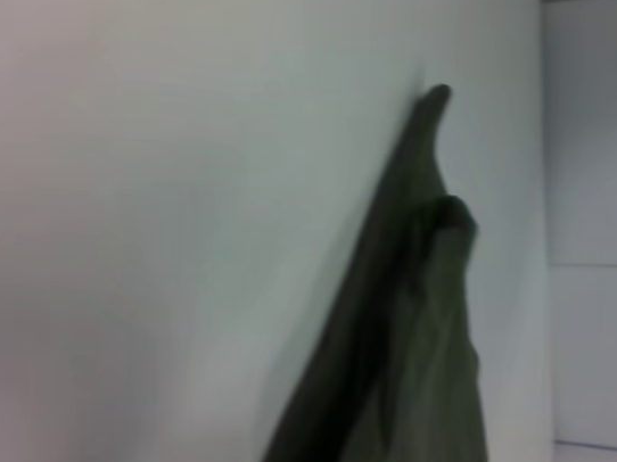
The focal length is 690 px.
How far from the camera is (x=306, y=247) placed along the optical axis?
0.227 m

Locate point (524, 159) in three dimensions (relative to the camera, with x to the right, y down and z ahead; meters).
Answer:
(0.241, -0.080, 0.786)

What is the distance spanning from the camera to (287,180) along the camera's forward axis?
8.42 inches

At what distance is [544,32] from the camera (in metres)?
0.916

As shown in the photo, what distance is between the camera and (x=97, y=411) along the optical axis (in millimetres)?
132

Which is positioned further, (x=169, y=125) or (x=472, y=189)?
(x=472, y=189)

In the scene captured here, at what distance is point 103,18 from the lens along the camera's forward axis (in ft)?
0.441

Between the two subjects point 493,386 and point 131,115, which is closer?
point 131,115

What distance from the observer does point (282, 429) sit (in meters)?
0.210

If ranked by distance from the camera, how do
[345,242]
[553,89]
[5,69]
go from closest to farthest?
1. [5,69]
2. [345,242]
3. [553,89]

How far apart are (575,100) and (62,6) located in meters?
0.913

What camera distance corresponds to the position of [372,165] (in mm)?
294

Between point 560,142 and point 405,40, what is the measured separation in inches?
27.36

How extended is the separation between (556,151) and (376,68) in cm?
74.8

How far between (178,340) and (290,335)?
0.209 feet

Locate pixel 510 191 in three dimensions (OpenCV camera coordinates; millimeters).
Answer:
(200, -39, 693)

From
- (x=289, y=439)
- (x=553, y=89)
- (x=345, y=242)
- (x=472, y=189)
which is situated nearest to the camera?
(x=289, y=439)

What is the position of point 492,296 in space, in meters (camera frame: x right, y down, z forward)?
(0.156, 0.056, 0.592)

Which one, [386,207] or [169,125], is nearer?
[169,125]

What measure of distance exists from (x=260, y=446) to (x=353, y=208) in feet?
0.351

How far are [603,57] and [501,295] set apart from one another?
43.0 centimetres

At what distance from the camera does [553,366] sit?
1175 millimetres

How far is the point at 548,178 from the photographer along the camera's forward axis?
1.000 metres
